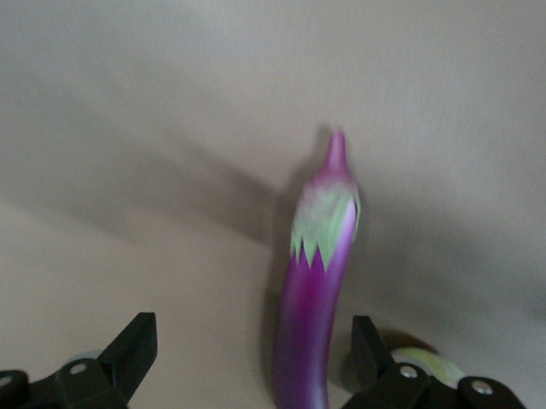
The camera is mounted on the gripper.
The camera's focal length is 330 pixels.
What's the length of the vector from the surface at (378, 47) to the eggplant at (314, 300)? Measure in cm.
Somewhere around 15.2 cm.
Give the depth of the surface at (364, 229) relative to the camera. Measure in cm.
That's 22.4 cm.
How far is the eggplant at (314, 300) from me, looking through this camera? Measure in cm.
Maybe 20.3 cm.
Is the surface at (79, 58) nearer to the camera than the surface at (262, 387), or the other way round?
The closer one is the surface at (79, 58).
I want to know how far the surface at (26, 19) is from the camera. Measure in cm.
Close to 18.9 cm.
Estimate, in the real 3D scene, the distance from the surface at (364, 229) to the surface at (79, 58). Measure in cm.
roughly 20.4 cm
